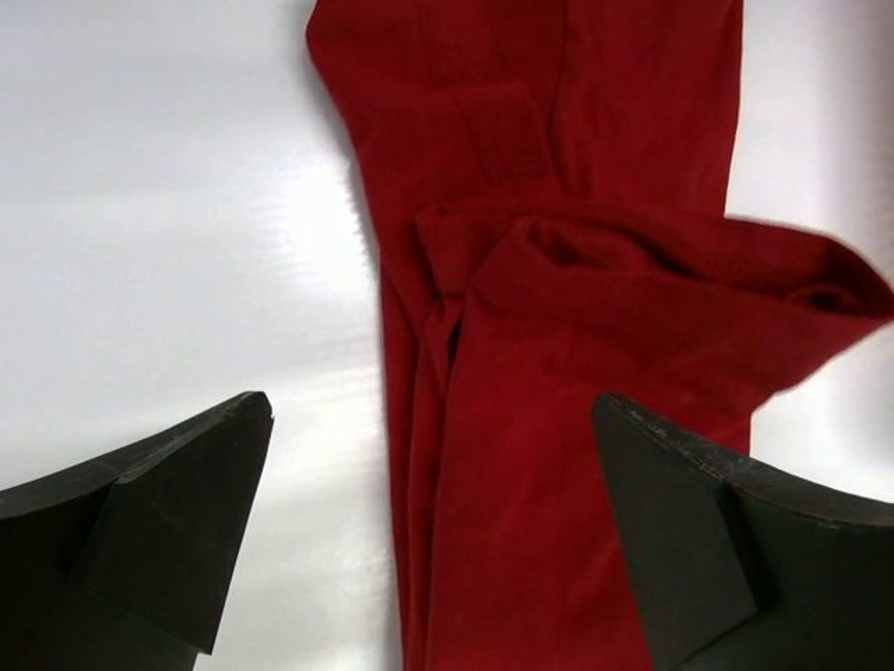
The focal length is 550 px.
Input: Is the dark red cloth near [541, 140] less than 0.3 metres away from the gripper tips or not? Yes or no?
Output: yes
